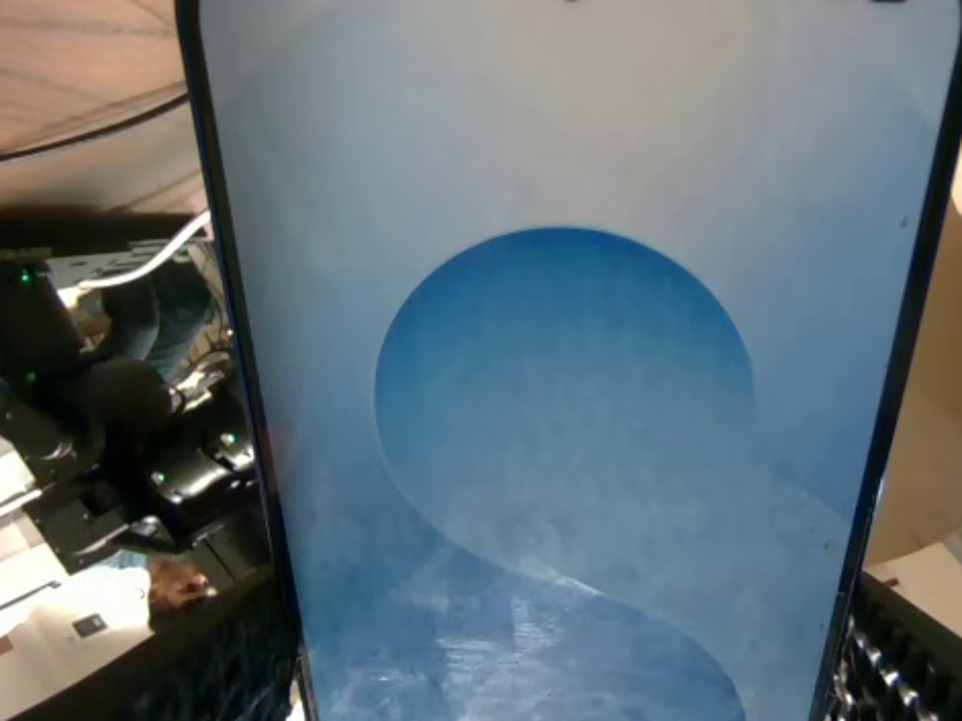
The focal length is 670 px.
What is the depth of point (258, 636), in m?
0.08
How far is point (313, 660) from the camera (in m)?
0.09
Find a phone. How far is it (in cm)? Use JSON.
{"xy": [579, 207], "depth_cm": 6.9}
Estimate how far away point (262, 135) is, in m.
0.07
